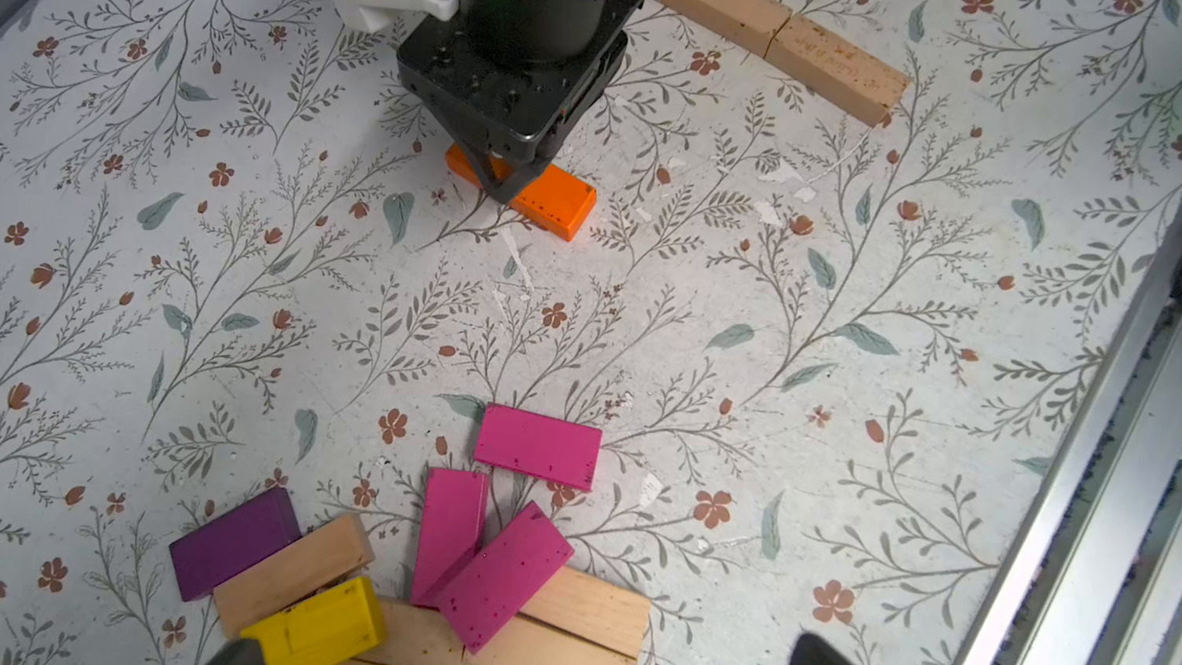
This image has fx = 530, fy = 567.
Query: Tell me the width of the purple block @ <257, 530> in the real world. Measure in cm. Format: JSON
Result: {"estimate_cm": 2.8}
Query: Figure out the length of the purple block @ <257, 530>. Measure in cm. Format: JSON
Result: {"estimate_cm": 6.3}
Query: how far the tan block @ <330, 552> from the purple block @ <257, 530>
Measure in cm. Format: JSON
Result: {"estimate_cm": 4.0}
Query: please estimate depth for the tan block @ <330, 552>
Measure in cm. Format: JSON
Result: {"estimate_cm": 25.8}
